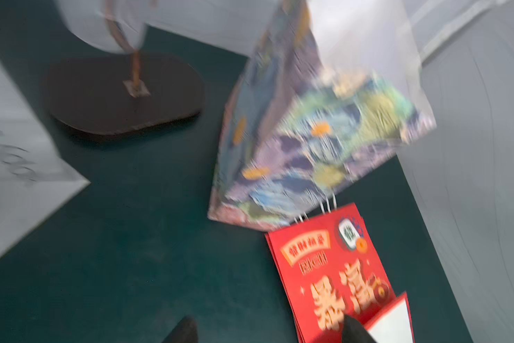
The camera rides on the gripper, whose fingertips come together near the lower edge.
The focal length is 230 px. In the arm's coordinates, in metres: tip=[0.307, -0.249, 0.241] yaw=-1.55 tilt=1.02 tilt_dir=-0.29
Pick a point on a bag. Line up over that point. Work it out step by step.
Bag: at (6, 180)
Spot straight below the gripper: (182, 327)
Gap right in the image: about -0.178 m
Gap up in the image: about 0.111 m
Image right, in the arm's axes = (cos(yaw), sin(yaw)) = (cos(-1.55), sin(-1.55)) = (0.021, -1.000)
Image up, in the arm's axes = (-sin(yaw), cos(yaw)) = (1.000, 0.021)
Move = gap right * image right + gap up * image up = -0.178 * (0.021, -1.000) + 0.111 * (1.000, 0.021) = (0.107, 0.180) m
Goal = tip + move = (0.307, -0.249) + (0.107, 0.180) = (0.414, -0.069) m
Distance to move = sqrt(0.107^2 + 0.180^2) = 0.209 m
Lined up already (within 0.02 m)? 0.209 >= 0.02, so no
